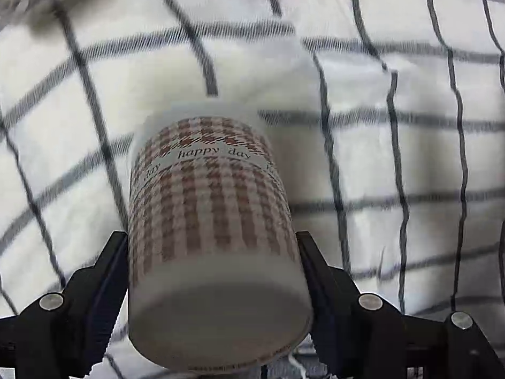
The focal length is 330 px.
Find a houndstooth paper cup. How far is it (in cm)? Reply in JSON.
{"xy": [218, 296], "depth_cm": 7.4}
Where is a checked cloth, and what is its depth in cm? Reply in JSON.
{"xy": [399, 74], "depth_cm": 16.3}
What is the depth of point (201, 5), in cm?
15.6
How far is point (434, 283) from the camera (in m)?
0.19
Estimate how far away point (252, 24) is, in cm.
15.8
